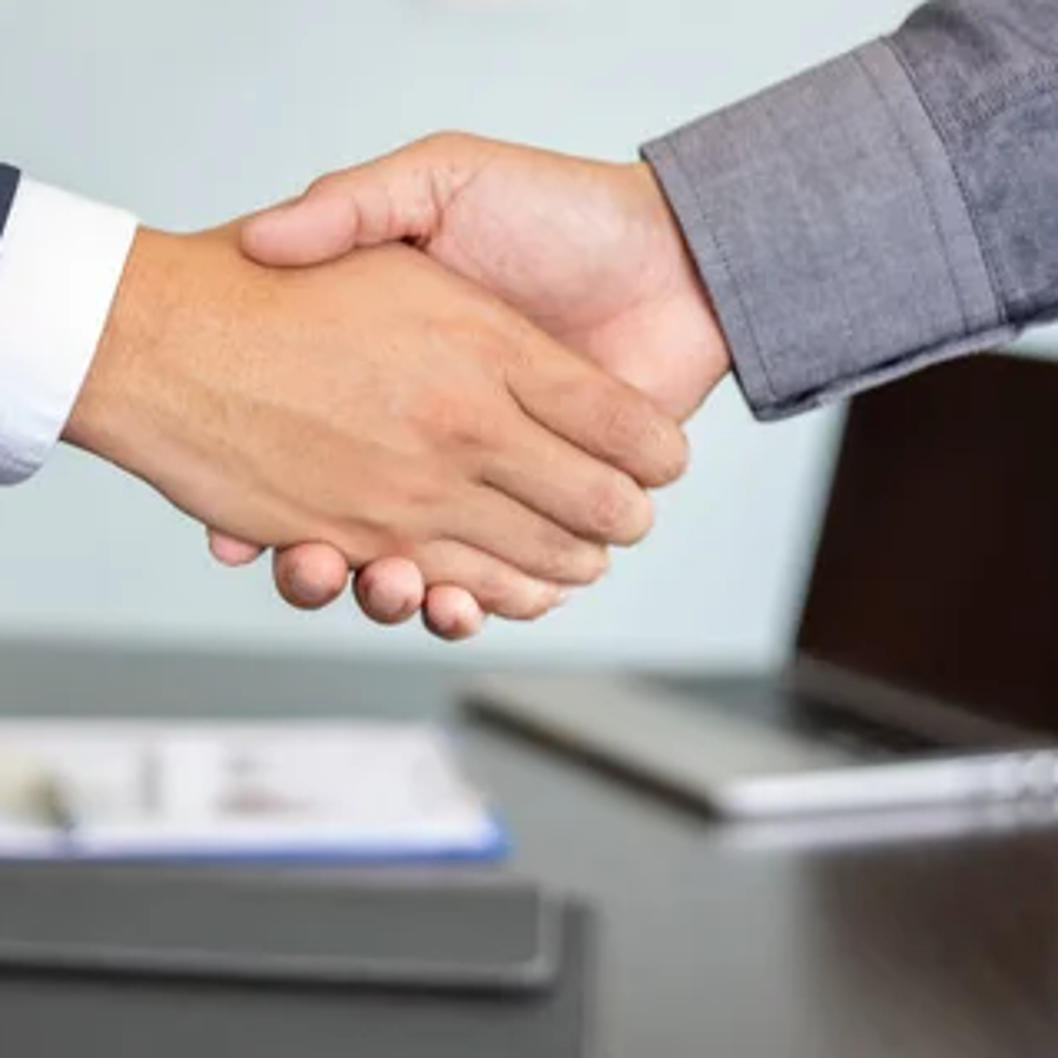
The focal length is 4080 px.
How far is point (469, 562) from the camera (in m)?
1.509
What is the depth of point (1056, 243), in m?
1.414
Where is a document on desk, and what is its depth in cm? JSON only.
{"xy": [124, 791], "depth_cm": 147.4}
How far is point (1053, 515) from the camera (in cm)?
156.1
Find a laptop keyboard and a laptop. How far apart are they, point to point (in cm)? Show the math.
Laptop keyboard: at (804, 718), depth ~ 160.1 cm
Laptop: at (913, 608), depth ~ 163.2 cm
Offset in the image plane ~ 6.3 cm
Depth offset = 163.2 - 160.1 = 3.1 cm
Distance = sqrt(offset in the image plane**2 + depth offset**2) = sqrt(6.3**2 + 3.1**2) = 7.0 cm
